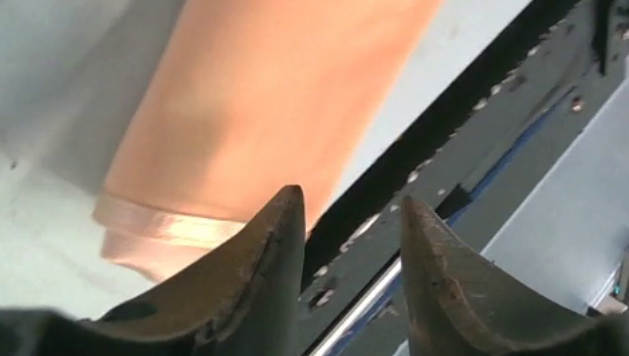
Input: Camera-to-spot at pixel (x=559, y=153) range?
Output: 38.8 cm
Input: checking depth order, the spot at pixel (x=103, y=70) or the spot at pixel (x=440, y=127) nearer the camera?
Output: the spot at pixel (x=103, y=70)
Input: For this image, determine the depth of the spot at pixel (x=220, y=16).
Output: 14.4 cm
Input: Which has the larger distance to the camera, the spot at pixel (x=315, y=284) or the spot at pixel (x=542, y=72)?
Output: the spot at pixel (x=542, y=72)
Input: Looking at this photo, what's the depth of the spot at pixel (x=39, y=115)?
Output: 14.9 cm
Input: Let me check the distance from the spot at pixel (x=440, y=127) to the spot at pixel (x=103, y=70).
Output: 17.5 cm
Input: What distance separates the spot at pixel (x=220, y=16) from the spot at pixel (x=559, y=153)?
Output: 31.3 cm
